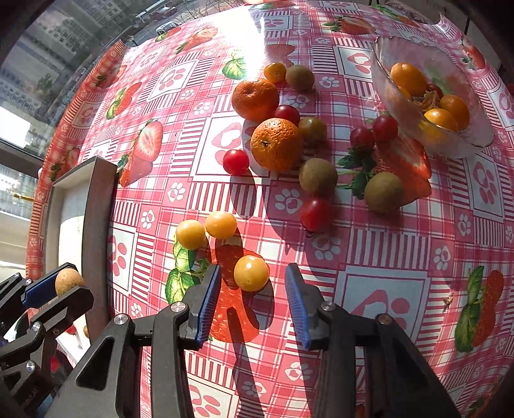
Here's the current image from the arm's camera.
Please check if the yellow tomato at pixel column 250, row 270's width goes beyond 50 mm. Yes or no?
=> no
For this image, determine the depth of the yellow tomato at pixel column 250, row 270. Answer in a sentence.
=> Its depth is about 118 mm.
